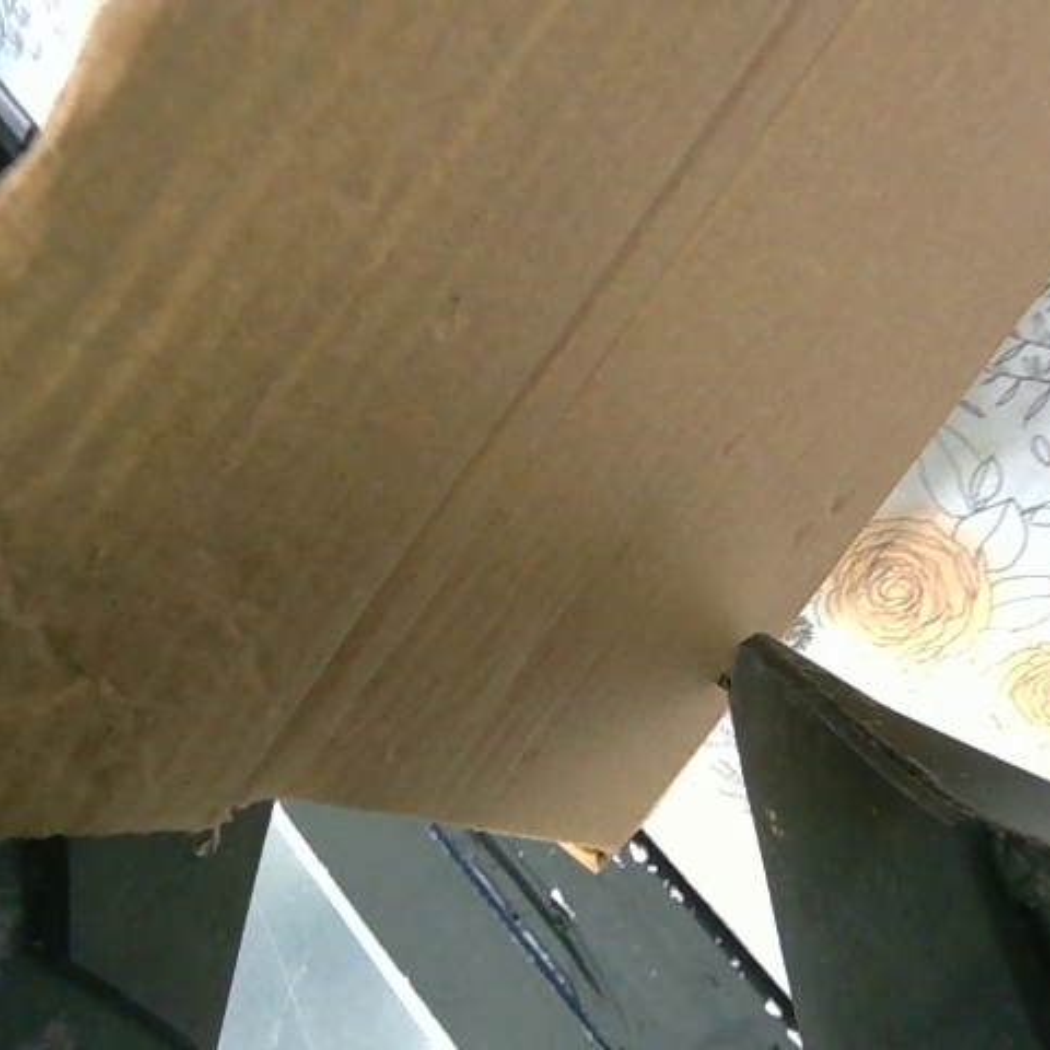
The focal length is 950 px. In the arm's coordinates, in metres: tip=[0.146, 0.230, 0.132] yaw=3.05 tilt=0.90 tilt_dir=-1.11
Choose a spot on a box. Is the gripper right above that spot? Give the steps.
Box: at (462, 316)
Where the gripper would land: (777, 546)
Gap right in the image ≈ 0.031 m, ignoring height (the point only appears left of the landing spot because of the viewpoint)
Gap up in the image ≈ 0.046 m
Image right, in the arm's axes = (cos(yaw), sin(yaw)) = (cos(3.05), sin(3.05)) = (-0.996, 0.091)
Image up, in the arm's axes = (-sin(yaw), cos(yaw)) = (-0.091, -0.996)
Move = gap right · image right + gap up · image up = 0.031 · (-0.996, 0.091) + 0.046 · (-0.091, -0.996) = (-0.035, -0.043) m
New position = tip + move = (0.146, 0.230) + (-0.035, -0.043) = (0.111, 0.187) m
Length of the move = √((-0.035)² + (-0.043)²) = 0.055 m
Lined up (within 0.02 m)? 0.055 ≥ 0.02, so no
